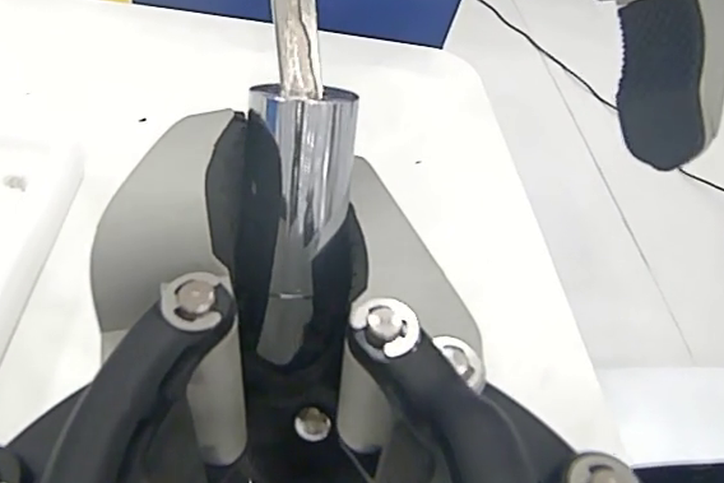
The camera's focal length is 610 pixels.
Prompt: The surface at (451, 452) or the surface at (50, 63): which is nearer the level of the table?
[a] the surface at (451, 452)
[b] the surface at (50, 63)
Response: b

